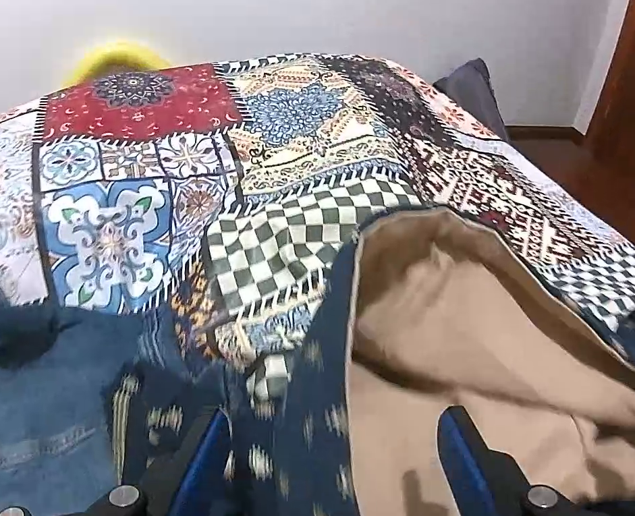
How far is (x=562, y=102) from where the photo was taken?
173.2cm

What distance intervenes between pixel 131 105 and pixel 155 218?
0.174 meters

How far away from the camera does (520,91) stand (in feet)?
5.286

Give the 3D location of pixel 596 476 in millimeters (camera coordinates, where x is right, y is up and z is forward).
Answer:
(143, -107, 154)

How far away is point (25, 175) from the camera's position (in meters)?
0.320

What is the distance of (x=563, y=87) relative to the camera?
5.442ft

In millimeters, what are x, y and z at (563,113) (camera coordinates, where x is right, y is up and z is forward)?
(1255, 793, 1793)

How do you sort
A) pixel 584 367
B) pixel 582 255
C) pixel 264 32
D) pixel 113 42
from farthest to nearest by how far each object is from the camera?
1. pixel 264 32
2. pixel 113 42
3. pixel 582 255
4. pixel 584 367

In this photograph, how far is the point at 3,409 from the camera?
0.224m

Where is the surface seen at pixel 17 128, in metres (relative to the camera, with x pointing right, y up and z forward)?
(-0.334, 0.157, 0.361)

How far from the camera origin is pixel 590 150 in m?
1.797

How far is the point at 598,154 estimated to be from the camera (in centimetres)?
174.6

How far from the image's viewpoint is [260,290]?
0.321 metres

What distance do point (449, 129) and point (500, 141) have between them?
109mm

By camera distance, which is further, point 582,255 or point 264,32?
point 264,32

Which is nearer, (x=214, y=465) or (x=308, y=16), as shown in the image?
(x=214, y=465)

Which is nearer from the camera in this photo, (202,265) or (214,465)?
(214,465)

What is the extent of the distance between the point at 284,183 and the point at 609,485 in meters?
0.356

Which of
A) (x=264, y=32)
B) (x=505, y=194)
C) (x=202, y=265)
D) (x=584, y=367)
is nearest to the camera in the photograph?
(x=584, y=367)

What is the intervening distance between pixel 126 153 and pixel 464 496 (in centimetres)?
42.4

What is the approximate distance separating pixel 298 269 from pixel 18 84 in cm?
116.2

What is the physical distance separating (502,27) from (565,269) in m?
1.439

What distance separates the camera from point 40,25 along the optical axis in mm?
822
